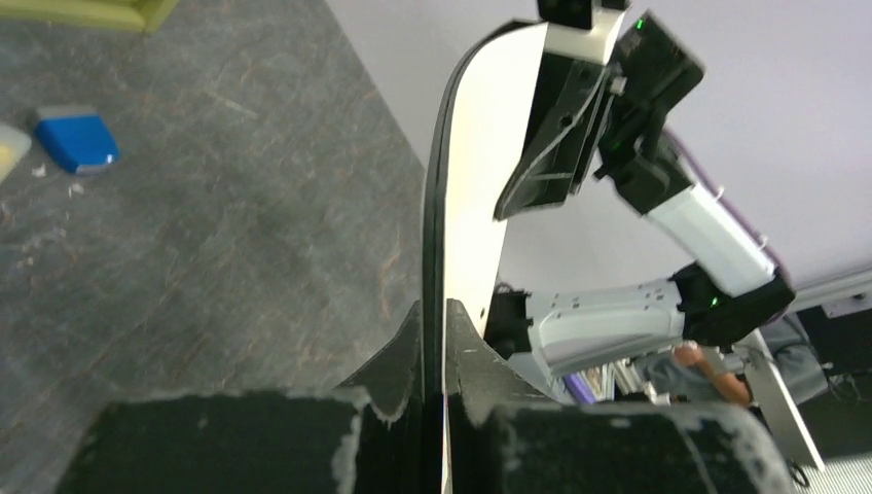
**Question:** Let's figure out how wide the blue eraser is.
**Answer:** about 0.047 m

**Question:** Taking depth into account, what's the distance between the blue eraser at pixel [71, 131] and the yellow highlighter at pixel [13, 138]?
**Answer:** about 0.035 m

